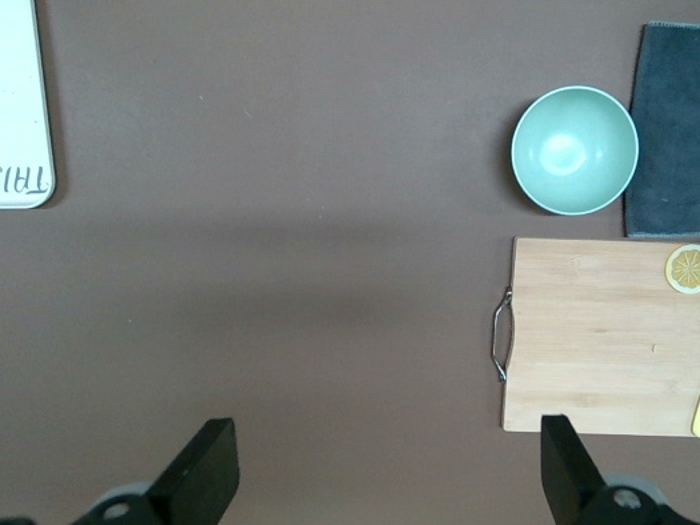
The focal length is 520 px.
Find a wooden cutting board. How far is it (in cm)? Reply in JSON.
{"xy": [610, 347], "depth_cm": 60.9}
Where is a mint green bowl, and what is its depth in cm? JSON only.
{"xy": [574, 151], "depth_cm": 57.6}
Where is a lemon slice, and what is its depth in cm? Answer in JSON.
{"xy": [690, 268], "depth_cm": 59.4}
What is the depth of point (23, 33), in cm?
56.2
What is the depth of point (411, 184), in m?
0.59
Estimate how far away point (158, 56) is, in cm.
56.9
